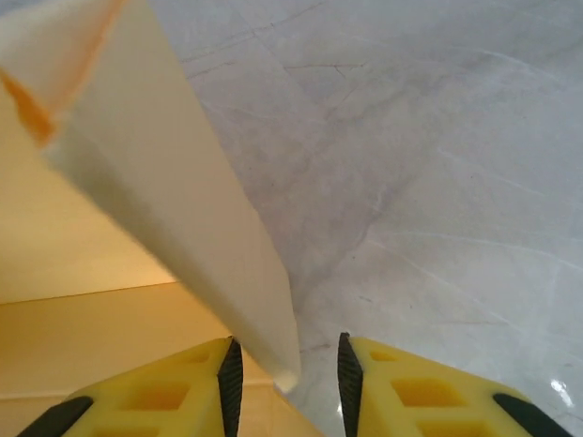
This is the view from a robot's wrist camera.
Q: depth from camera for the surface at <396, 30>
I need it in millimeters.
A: ~122 mm.
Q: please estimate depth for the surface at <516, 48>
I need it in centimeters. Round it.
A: ~12 cm.
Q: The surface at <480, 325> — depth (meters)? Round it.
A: ~0.13 m.
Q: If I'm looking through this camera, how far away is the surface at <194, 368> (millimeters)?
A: ~72 mm.
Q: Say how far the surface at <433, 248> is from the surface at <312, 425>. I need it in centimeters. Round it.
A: ~8 cm.
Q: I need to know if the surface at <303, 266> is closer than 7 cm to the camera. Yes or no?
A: No.
